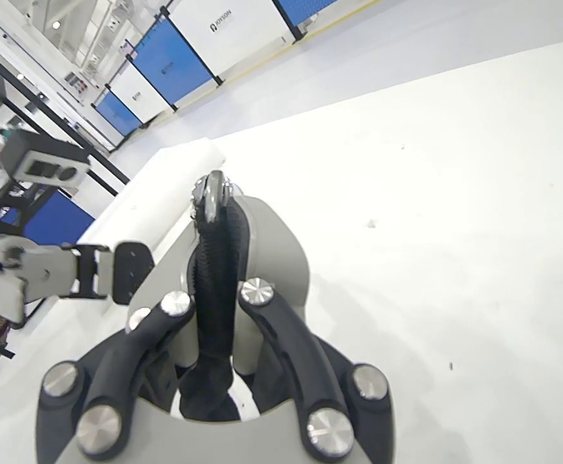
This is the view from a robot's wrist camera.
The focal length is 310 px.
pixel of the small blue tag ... Can't see any small blue tag.
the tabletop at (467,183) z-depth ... 22 centimetres.
